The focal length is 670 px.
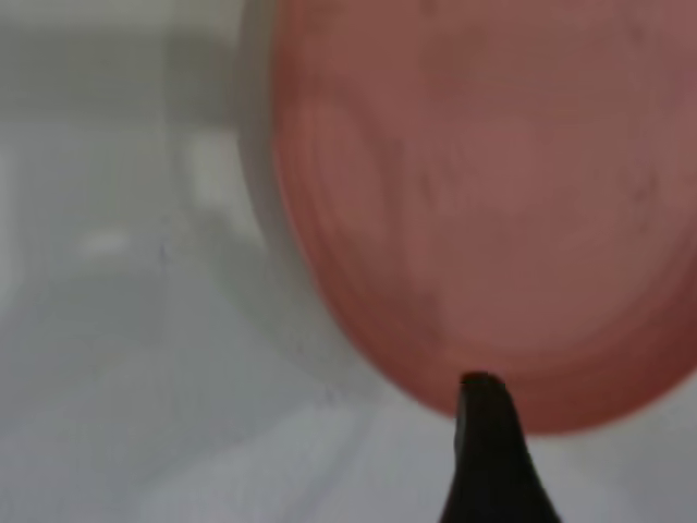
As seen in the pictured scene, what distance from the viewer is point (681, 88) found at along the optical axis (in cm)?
25.1

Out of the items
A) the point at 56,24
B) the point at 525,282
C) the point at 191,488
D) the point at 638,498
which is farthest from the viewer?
the point at 638,498

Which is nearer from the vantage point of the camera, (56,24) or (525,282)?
(56,24)

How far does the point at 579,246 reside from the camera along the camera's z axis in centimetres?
24.4

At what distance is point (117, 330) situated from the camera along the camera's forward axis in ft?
0.635

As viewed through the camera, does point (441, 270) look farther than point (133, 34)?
Yes

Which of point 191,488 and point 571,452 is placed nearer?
point 191,488

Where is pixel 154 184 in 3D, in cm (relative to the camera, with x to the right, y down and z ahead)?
(-5.8, -2.4, 19.2)

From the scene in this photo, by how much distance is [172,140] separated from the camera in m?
0.192

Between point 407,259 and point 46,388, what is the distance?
11.5cm

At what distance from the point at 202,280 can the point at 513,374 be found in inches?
4.47

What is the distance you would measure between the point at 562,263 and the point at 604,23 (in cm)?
8.5

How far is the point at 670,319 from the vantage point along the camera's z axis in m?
0.254

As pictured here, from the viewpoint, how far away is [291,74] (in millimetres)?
192

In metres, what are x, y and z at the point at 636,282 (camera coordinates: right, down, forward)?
(0.106, 0.005, 0.255)

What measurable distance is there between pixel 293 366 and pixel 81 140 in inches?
3.61

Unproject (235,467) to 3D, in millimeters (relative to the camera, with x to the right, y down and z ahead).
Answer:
(-38, 63, 212)

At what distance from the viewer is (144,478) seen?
203mm

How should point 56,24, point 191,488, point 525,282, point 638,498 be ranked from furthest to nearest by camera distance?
point 638,498 > point 525,282 > point 191,488 > point 56,24

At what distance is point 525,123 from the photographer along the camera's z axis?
230mm

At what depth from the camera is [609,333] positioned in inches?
9.87

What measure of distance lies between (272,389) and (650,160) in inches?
6.38

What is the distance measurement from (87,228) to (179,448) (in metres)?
0.072
